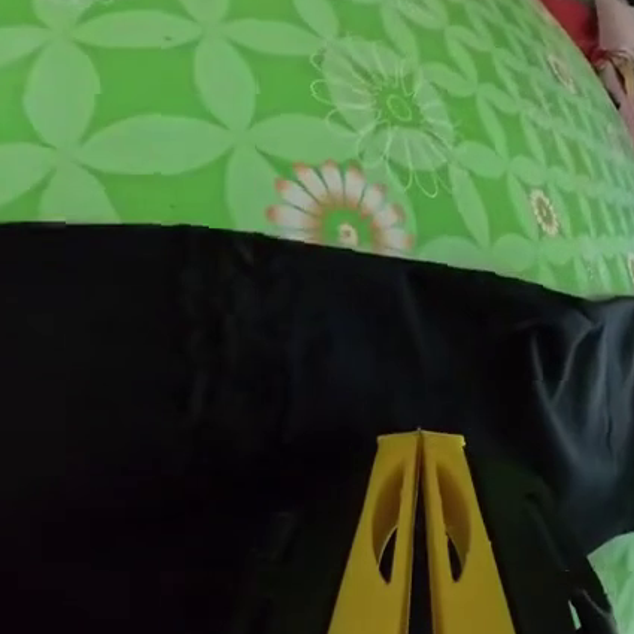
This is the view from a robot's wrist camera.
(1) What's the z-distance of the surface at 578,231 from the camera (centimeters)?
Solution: 41.5 cm.
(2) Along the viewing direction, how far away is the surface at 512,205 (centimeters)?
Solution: 33.8 cm.
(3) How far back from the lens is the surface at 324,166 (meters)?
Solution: 0.232 m.
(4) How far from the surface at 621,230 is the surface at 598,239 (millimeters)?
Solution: 125 mm.
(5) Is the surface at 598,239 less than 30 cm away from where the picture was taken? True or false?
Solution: False.
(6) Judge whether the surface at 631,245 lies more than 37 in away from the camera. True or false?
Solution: False.
